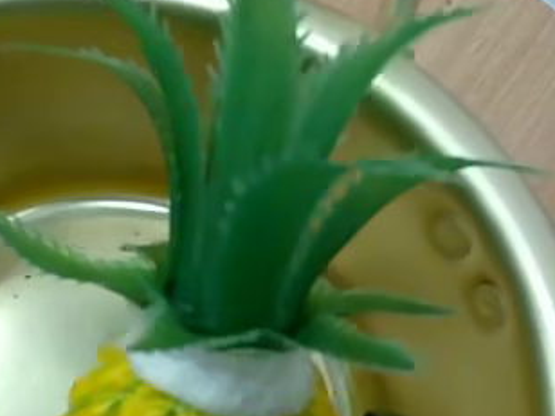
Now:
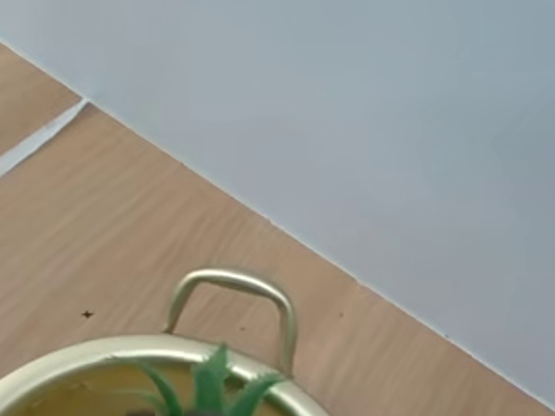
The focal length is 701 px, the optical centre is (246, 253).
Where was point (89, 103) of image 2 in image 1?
out of view
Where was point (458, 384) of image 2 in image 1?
out of view
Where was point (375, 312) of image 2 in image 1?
[504, 3]
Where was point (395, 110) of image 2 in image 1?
out of view
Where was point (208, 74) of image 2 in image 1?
out of view
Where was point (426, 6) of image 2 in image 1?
out of view
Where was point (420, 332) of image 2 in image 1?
out of view
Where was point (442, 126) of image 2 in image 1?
out of view
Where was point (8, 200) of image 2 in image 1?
out of view
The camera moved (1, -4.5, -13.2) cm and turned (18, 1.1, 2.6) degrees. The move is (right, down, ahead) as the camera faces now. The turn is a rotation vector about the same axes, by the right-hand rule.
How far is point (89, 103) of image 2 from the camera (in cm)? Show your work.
In image 1: out of view, so can't triangulate
Estimated depth ~ 45.0 cm
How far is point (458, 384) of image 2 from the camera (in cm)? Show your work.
In image 1: out of view, so can't triangulate
Estimated depth ~ 36.9 cm
